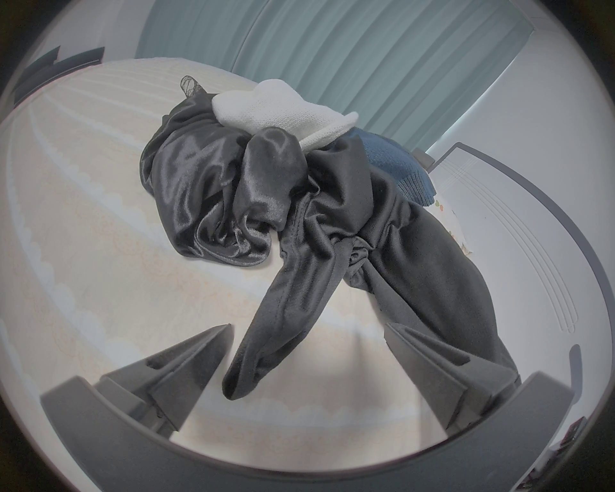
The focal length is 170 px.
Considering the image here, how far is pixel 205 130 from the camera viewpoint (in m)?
0.109

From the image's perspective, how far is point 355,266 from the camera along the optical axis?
0.524 feet

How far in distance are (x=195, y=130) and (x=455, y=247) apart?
0.259 m

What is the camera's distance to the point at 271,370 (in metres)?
0.086

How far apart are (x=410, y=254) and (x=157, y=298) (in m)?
0.206

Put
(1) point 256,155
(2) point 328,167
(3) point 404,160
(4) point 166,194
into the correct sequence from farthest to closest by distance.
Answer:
(3) point 404,160 > (2) point 328,167 > (1) point 256,155 > (4) point 166,194

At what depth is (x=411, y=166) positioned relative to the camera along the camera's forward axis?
18.6 cm

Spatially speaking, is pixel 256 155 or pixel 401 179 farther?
pixel 401 179

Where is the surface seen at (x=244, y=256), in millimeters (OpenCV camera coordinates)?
(-44, 7, 113)

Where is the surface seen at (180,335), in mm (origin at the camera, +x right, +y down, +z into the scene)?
(-70, 50, 72)

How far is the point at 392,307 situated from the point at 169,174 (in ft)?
0.706

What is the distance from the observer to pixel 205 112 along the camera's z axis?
13.2cm

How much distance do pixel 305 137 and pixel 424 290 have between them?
187 mm

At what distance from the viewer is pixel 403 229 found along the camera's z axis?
15.7 centimetres

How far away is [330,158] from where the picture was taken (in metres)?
0.125

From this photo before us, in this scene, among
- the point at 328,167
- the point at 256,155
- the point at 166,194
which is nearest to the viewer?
the point at 166,194

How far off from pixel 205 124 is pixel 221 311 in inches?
6.86

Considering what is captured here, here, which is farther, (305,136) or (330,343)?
(305,136)

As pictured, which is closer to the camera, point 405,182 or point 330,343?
point 330,343

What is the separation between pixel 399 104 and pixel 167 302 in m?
1.578

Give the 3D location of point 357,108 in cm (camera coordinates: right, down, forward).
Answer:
(37.9, -103.7, 100.3)

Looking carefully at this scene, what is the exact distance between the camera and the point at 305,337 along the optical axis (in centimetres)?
10.9

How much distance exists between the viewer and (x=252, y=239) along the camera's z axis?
112 mm
